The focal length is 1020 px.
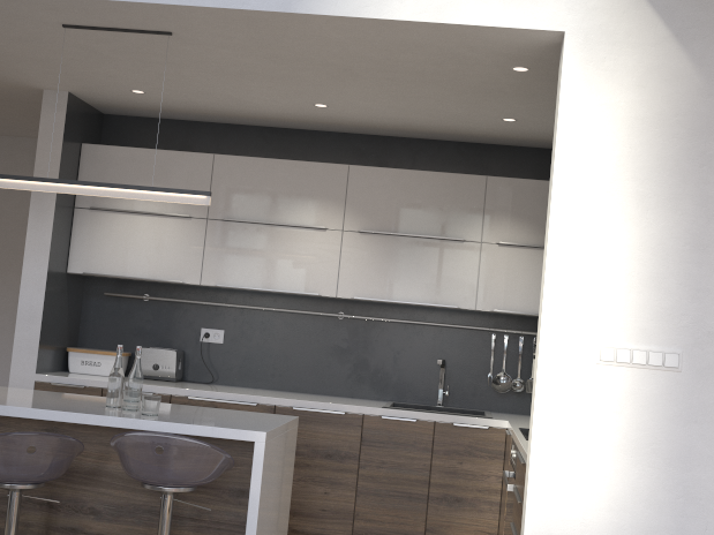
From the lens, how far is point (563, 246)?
153 inches

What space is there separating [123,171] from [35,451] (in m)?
2.41

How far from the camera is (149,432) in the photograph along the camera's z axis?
374cm

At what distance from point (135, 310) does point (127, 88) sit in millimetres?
1479

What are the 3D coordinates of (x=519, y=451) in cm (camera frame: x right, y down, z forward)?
(71, 80, 446)

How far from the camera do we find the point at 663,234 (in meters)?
3.85

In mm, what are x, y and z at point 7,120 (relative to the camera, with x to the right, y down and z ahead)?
(-2445, -1030, 7223)

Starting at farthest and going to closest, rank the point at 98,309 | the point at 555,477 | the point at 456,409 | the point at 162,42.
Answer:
1. the point at 98,309
2. the point at 456,409
3. the point at 162,42
4. the point at 555,477

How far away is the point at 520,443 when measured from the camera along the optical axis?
14.6 feet

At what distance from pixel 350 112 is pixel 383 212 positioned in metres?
0.64

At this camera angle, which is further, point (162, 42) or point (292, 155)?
point (292, 155)

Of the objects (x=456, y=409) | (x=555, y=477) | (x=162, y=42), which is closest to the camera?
(x=555, y=477)

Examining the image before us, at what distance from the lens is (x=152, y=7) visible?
164 inches

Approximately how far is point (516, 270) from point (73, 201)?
2696 mm

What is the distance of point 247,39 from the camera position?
4.52 m

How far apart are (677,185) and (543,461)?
1.17 meters

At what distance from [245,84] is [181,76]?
0.33 m

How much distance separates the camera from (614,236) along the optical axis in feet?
12.7

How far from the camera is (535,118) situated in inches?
217

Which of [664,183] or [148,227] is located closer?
[664,183]

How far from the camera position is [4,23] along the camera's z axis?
15.3ft

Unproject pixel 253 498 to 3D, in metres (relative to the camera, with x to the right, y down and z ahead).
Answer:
(-0.40, 0.89, 3.94)
